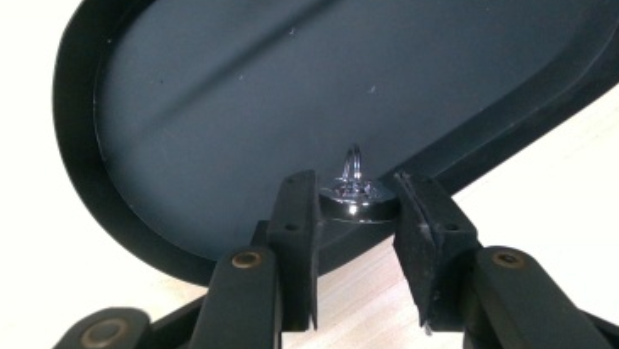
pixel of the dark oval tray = (217,102)
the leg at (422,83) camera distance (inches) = leg not found
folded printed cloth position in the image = no folded printed cloth visible
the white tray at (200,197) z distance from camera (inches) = white tray not found
